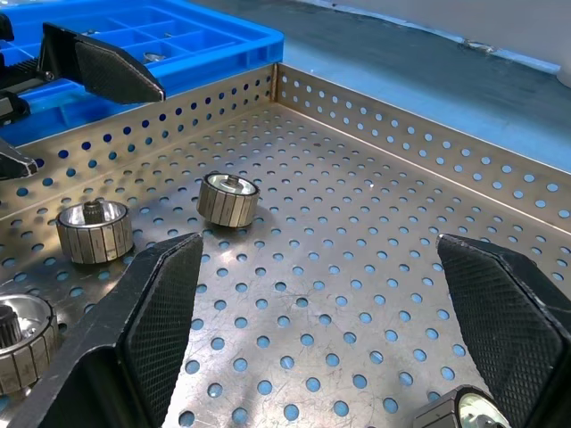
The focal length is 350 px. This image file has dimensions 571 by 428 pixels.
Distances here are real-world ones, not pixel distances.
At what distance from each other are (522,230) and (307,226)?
0.151 metres

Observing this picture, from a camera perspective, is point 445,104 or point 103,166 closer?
point 103,166

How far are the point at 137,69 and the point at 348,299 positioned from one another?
0.161 m

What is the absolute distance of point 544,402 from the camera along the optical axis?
0.061 m

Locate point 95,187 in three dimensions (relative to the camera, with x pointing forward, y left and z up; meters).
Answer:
(0.244, 0.129, 0.021)

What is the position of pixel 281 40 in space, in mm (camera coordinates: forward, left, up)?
(331, -2, 168)

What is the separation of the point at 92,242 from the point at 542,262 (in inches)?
10.54

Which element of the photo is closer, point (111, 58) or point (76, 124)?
point (111, 58)

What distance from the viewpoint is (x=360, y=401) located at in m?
0.153

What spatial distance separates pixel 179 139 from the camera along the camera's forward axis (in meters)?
0.293

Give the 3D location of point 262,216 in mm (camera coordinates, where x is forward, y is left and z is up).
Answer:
(235, 11, 1)

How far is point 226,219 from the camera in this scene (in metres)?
0.208

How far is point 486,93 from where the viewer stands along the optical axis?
0.402 meters

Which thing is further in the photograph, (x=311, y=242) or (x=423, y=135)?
(x=423, y=135)

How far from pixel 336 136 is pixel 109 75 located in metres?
0.197

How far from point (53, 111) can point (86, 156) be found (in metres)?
0.035

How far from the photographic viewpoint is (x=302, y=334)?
0.574 ft

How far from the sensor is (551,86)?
43.2cm

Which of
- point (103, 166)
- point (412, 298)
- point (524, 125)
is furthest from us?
point (524, 125)

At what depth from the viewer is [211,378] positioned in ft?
0.513

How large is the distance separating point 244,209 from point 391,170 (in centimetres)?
13.9

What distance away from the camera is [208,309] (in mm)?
182

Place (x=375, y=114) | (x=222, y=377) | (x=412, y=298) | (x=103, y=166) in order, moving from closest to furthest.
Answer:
(x=222, y=377) < (x=412, y=298) < (x=103, y=166) < (x=375, y=114)
